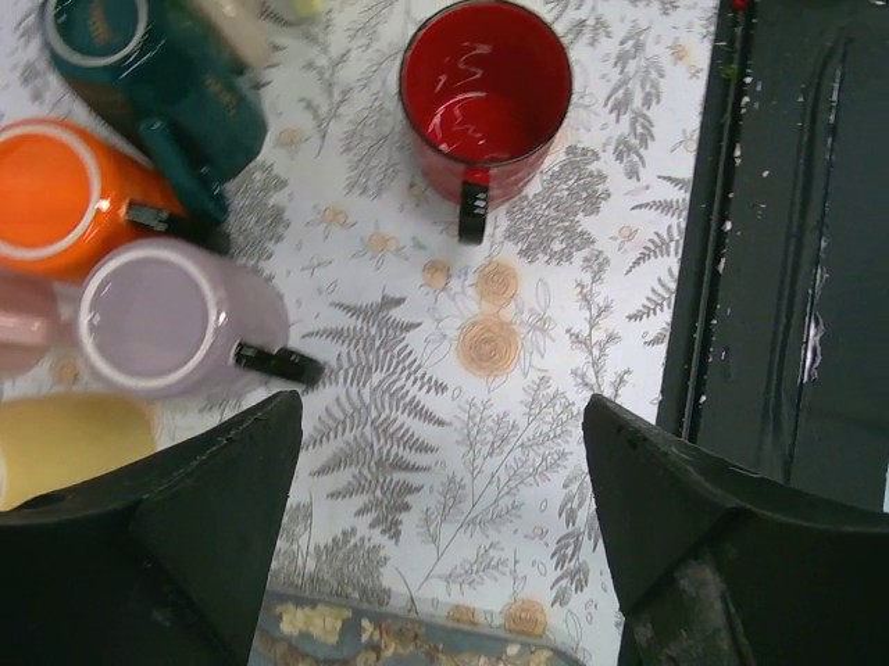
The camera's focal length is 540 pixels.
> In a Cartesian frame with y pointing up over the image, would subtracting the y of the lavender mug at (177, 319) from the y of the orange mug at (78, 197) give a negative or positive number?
positive
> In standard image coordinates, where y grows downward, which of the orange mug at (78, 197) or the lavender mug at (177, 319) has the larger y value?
the lavender mug
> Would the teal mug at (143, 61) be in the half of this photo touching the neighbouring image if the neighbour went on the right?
no
